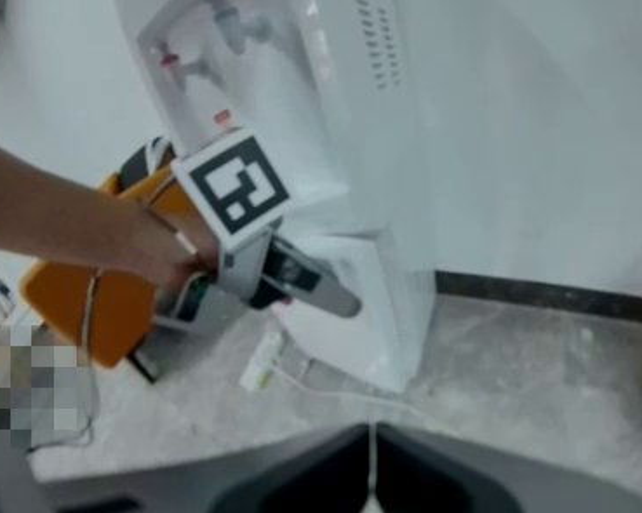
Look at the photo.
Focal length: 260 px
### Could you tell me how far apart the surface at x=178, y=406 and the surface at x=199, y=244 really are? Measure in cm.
About 78.1 cm.

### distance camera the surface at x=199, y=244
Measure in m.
I'd say 0.192 m.

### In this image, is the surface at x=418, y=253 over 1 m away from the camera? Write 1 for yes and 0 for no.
0

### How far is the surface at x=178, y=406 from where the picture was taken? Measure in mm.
707 mm.

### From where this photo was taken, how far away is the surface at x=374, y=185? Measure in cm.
Maybe 30.0 cm.

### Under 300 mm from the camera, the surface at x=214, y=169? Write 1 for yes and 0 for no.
1

